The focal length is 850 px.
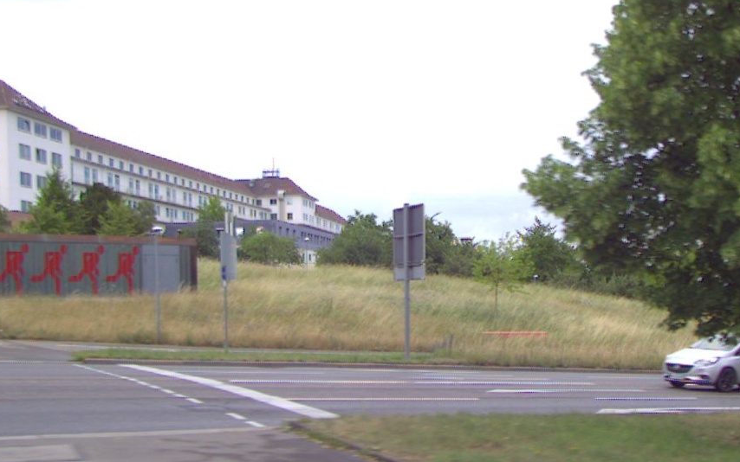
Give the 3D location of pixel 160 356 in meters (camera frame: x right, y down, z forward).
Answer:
(-5.55, 3.20, 22.51)

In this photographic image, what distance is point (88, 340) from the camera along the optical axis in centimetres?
2493

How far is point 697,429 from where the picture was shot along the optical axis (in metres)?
10.3

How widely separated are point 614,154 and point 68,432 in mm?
7122

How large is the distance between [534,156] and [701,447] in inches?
167

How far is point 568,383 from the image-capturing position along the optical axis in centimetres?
1848

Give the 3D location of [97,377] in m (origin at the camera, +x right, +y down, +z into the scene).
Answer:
(-4.54, 2.35, 14.09)

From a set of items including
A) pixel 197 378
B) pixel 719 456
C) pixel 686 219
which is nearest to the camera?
pixel 719 456

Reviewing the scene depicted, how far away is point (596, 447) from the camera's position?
321 inches

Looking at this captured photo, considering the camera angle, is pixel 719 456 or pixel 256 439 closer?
pixel 719 456

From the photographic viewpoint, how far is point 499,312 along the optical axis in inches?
1697

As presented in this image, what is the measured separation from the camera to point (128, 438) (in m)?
8.39

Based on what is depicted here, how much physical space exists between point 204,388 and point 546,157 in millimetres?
6267

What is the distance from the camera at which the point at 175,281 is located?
36.7m

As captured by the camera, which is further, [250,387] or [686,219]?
[250,387]

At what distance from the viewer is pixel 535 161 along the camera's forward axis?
36.6ft

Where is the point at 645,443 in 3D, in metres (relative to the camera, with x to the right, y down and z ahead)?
(2.91, 2.15, 8.76)

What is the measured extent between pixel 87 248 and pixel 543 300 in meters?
24.5

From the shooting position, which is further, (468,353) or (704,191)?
(468,353)

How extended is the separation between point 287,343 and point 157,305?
7.15 metres

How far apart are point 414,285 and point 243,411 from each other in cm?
3511

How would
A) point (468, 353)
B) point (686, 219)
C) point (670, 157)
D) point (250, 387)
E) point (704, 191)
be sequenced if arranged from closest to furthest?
point (704, 191)
point (686, 219)
point (670, 157)
point (250, 387)
point (468, 353)

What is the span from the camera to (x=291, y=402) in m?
12.2
